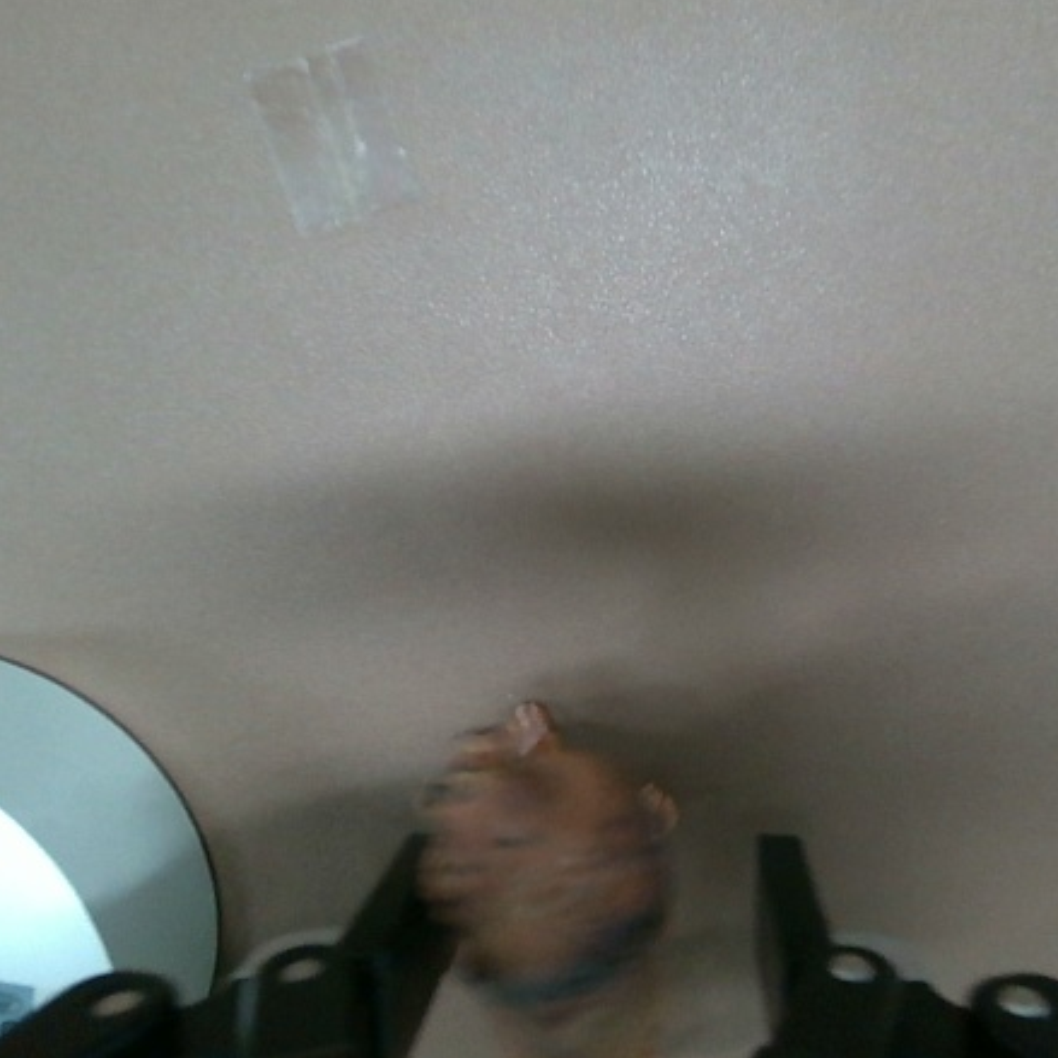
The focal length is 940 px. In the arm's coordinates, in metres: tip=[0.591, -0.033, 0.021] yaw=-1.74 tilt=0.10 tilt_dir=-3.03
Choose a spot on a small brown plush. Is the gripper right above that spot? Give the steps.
Small brown plush: at (543, 863)
Spot straight below the gripper: (602, 884)
Gap right in the image ≈ -0.007 m
Gap up in the image ≈ 0.023 m
Image right, in the arm's axes = (cos(yaw), sin(yaw)) = (cos(-1.74), sin(-1.74)) = (-0.168, -0.986)
Image up, in the arm's axes = (-sin(yaw), cos(yaw)) = (0.986, -0.168)
Move = gap right × image right + gap up × image up = -0.007 × (-0.168, -0.986) + 0.023 × (0.986, -0.168) = (0.024, 0.003) m
New position = tip + move = (0.591, -0.033) + (0.024, 0.003) = (0.615, -0.030) m
Distance to move = √(0.024² + 0.003²) = 0.024 m
Lined up (within 0.02 m)? 0.024 ≥ 0.02, so no
